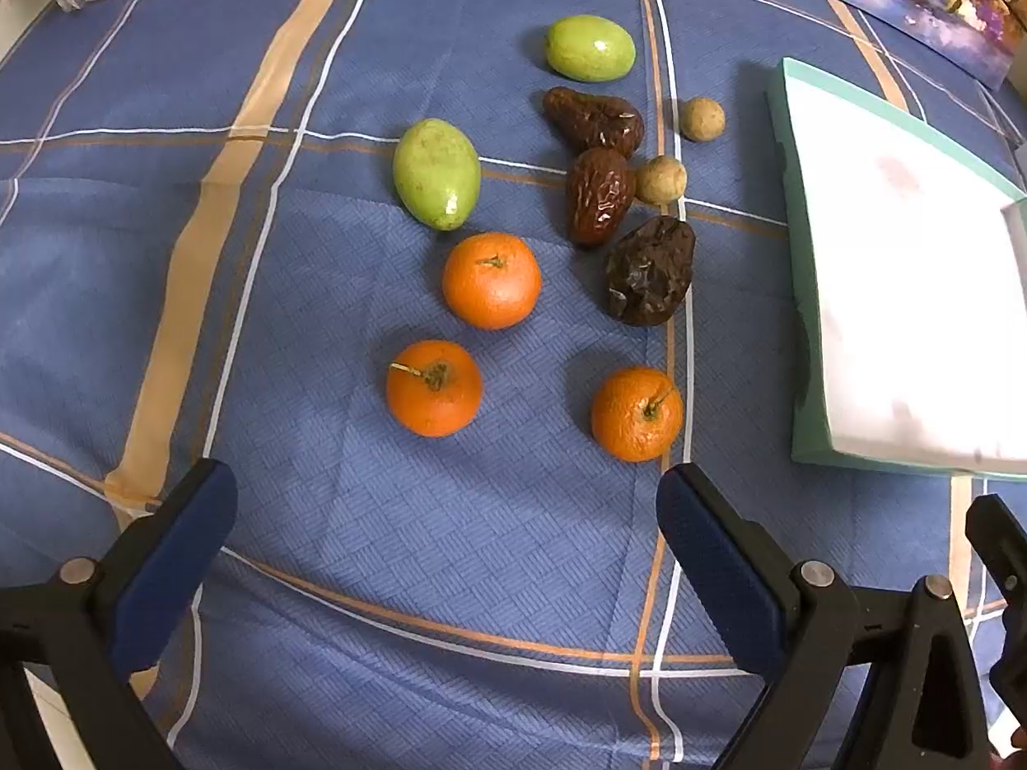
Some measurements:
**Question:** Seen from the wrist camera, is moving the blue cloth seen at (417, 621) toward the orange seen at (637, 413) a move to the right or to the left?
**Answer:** right

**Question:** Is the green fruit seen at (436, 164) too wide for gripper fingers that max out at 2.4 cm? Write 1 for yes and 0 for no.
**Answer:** 1

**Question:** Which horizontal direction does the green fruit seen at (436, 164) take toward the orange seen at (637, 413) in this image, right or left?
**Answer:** right

